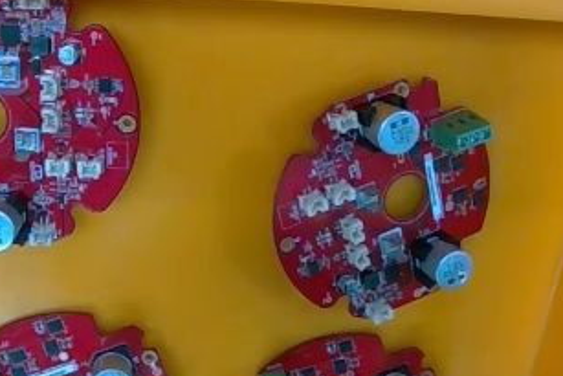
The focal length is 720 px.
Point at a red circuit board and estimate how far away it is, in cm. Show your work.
Position in the image: (316, 255)
Edges: (304, 295), (449, 108)
Size in the image = √((449 - 304)² + (295 - 108)²) = 237 px
Physical size ≈ 8.8 cm
Depth = focal length · physical size / size in the image = 720 · 8.8 / 237 = 26.7 cm
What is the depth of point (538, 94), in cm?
27.3
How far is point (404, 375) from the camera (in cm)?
30.0
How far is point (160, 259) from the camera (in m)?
0.278
